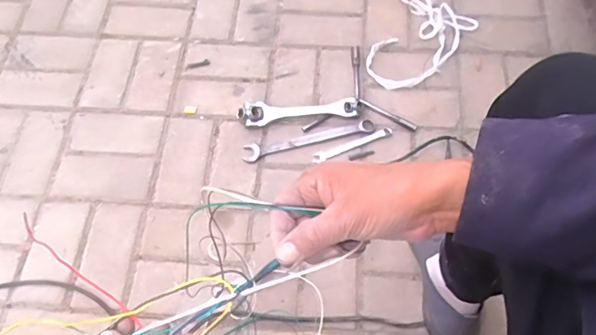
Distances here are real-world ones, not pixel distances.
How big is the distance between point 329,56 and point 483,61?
1.098ft

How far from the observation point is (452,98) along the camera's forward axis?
3.242 ft

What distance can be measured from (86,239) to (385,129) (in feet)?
1.987

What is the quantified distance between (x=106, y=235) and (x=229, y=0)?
0.608 meters

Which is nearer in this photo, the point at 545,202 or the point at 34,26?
the point at 545,202

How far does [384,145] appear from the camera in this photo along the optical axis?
0.929m

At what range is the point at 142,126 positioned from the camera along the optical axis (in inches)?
38.16

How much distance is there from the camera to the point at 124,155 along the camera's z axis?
0.942 m

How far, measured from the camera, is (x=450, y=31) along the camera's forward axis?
1051mm

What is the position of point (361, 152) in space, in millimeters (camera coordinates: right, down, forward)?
(125, -29, 928)

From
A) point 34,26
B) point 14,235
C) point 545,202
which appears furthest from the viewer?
point 34,26

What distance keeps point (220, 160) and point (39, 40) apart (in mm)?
545

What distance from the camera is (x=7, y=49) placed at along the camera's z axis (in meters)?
1.078

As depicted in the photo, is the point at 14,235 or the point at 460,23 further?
the point at 460,23

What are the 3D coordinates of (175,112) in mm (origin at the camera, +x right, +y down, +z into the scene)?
(-256, -114, 986)

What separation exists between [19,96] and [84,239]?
15.18 inches

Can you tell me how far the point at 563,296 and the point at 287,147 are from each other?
63.0 cm

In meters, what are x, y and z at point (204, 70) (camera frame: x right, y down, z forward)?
(-0.205, -0.212, 1.034)

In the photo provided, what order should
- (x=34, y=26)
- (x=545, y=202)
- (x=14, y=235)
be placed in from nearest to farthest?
(x=545, y=202) < (x=14, y=235) < (x=34, y=26)

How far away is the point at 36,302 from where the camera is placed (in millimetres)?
825

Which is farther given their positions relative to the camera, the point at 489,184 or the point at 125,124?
the point at 125,124

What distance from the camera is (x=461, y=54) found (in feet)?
3.371

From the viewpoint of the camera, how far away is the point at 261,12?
1104 millimetres
